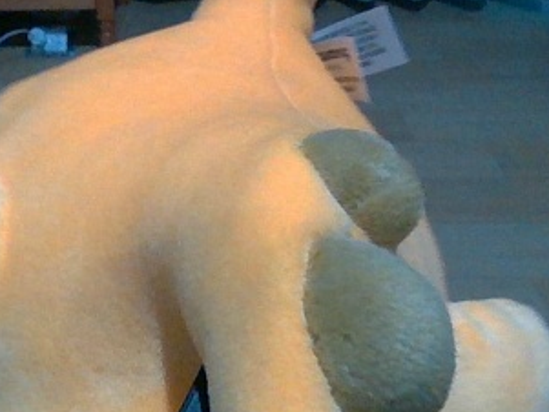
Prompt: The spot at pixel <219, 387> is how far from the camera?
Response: 74 millimetres.

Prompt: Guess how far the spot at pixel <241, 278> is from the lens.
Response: 75 millimetres.

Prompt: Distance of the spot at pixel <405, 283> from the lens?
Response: 73 millimetres.

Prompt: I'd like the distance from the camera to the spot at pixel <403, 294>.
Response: 72 millimetres.

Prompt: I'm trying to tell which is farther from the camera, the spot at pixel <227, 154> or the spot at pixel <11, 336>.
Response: The spot at pixel <11, 336>.

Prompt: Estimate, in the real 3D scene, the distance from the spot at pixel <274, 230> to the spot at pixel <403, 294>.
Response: 14 millimetres.

